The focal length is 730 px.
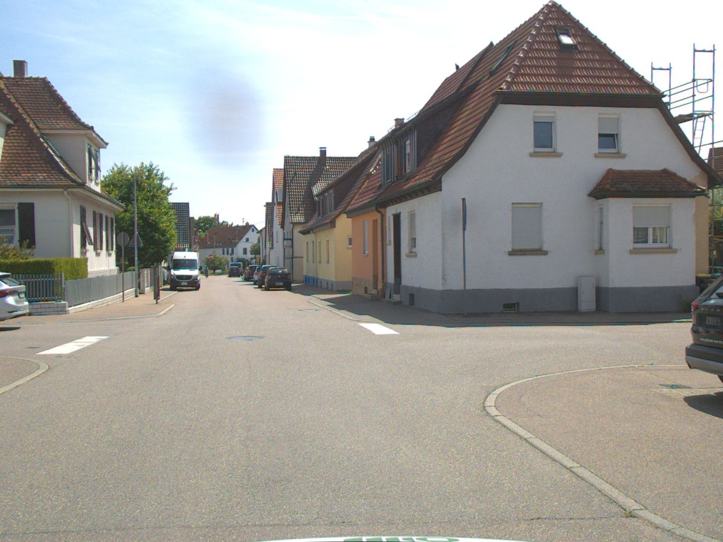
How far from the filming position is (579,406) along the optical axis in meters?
8.19

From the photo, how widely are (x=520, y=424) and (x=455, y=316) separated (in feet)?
44.1

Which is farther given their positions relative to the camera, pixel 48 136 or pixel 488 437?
pixel 48 136

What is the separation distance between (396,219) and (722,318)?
19.2 m

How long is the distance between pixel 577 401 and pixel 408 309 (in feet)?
49.0

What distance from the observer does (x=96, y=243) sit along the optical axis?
32785mm

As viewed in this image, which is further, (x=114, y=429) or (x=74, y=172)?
(x=74, y=172)

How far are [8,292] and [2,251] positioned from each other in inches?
366

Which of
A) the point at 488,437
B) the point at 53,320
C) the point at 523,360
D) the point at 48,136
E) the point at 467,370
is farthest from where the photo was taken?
the point at 48,136

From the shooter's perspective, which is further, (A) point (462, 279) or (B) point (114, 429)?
(A) point (462, 279)

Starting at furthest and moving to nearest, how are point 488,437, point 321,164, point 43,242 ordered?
1. point 321,164
2. point 43,242
3. point 488,437

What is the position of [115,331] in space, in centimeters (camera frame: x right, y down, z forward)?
(-576, 136, 1711)

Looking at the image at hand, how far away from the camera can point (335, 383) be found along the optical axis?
31.7 feet

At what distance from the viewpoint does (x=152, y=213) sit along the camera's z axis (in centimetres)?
4893

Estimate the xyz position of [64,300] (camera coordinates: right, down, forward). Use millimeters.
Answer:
(-9795, 926, 24102)

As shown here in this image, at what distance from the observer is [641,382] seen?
32.2 ft

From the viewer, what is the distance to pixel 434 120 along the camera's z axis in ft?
85.5

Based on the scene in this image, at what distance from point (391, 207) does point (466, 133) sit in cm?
600

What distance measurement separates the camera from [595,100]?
72.4 ft

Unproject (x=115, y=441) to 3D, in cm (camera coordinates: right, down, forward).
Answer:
(-212, 141, 633)

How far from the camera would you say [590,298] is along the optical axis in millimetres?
21933

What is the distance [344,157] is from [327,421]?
6288 cm

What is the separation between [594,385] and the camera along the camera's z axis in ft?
31.4
